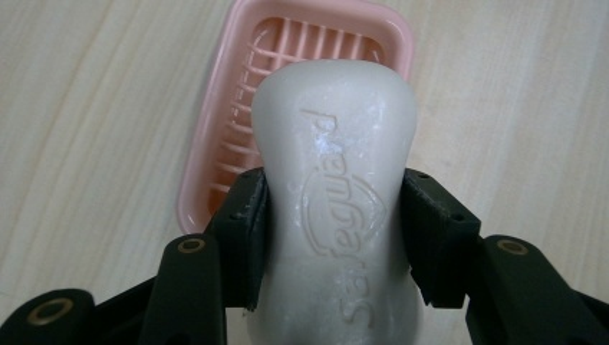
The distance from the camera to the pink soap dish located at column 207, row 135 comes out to 13.7 centimetres.
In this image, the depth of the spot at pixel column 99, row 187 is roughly 16.2 centimetres.
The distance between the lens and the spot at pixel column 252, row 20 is 14.4 centimetres.
